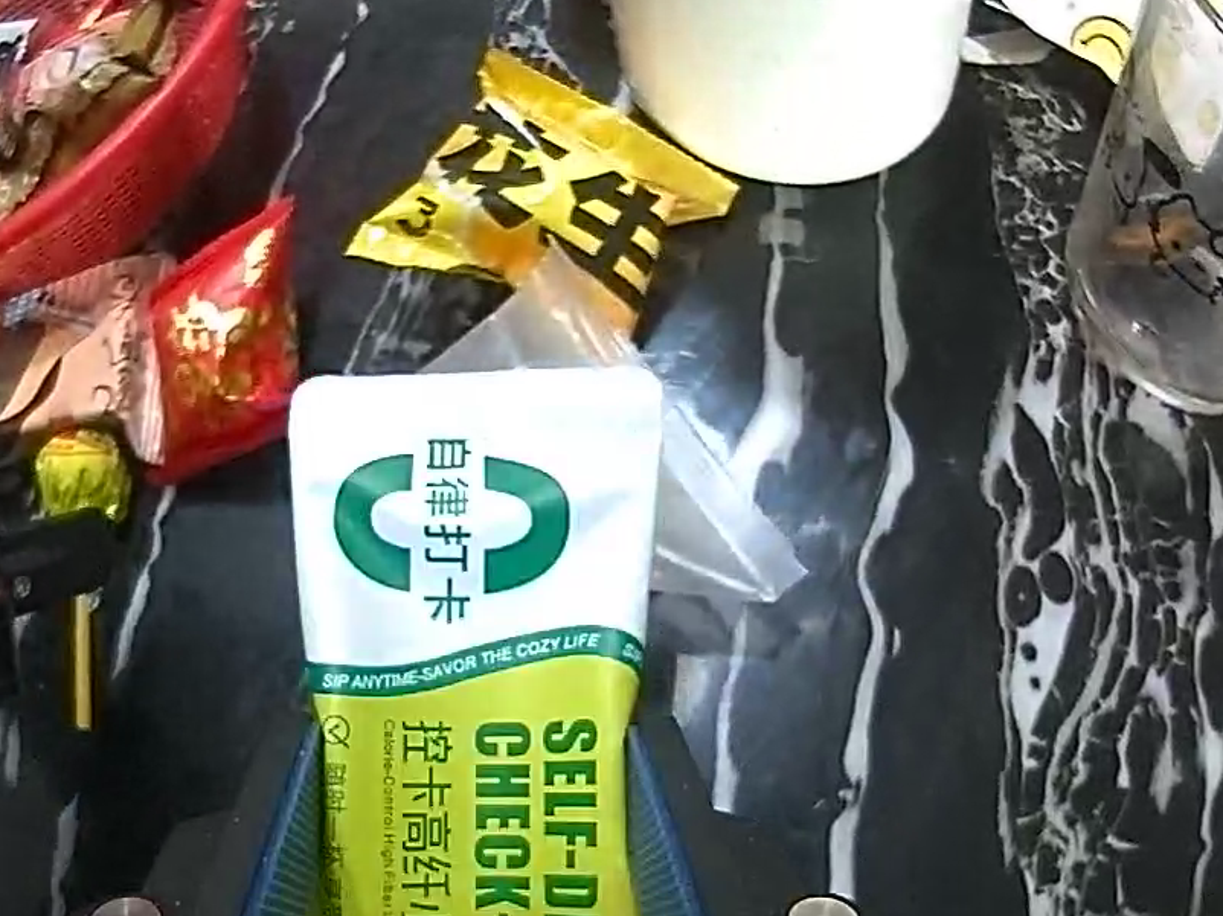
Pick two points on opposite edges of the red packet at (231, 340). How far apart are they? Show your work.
Real size ~ 3.7 cm
Opposite edges: (151, 340), (296, 340)
Size in pixels = 296 - 151 = 145 px
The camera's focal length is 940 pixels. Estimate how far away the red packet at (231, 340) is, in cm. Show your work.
Distance from the camera = focal length * real size / size in pixels = 940 * 3.7 / 145 = 24.0 cm
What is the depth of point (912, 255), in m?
0.225
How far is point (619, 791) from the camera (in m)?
0.114
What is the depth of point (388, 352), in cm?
24.6
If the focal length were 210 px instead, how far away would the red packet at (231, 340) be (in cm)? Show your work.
Distance from the camera = focal length * real size / size in pixels = 210 * 3.7 / 145 = 5.4 cm
